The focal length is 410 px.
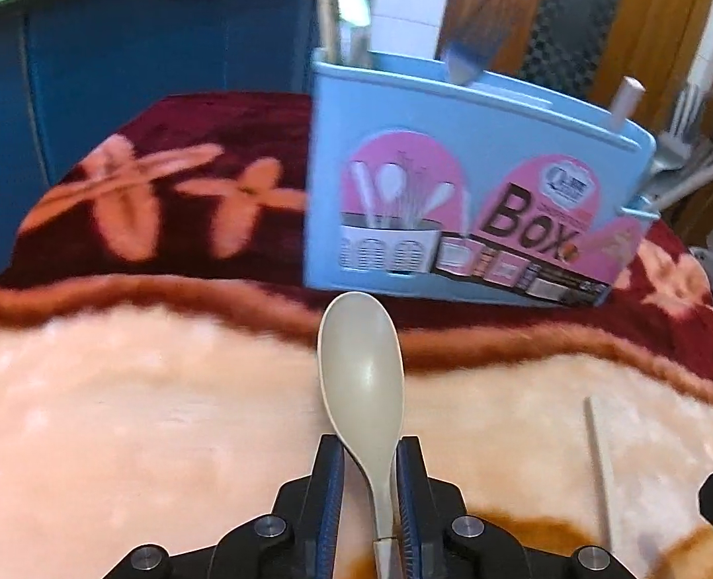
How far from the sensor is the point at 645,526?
0.117m

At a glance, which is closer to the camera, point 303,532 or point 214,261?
point 303,532

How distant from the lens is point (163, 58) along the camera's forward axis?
0.621 meters

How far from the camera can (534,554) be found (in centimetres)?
6.5

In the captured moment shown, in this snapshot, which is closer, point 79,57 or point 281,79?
point 79,57

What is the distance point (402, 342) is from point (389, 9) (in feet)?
4.969

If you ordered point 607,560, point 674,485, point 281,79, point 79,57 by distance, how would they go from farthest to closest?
point 281,79 > point 79,57 > point 674,485 > point 607,560

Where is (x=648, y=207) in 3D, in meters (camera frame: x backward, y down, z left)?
(-0.184, -0.052, -0.162)

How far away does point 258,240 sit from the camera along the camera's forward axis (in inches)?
8.81

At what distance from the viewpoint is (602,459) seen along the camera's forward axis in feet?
0.445

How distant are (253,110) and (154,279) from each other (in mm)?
261

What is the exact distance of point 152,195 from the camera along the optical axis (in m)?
0.245

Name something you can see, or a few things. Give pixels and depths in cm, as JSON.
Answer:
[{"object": "blue box", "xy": [472, 207], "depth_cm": 16.9}, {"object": "spoon", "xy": [363, 376], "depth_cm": 12.7}]

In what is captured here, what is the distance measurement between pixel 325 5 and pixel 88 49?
56.9 cm

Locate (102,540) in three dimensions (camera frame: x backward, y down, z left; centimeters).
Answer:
(-9.8, 8.0, 8.7)

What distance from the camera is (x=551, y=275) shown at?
0.653ft

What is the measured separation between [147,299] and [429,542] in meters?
0.162

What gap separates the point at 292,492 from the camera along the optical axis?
0.088 metres
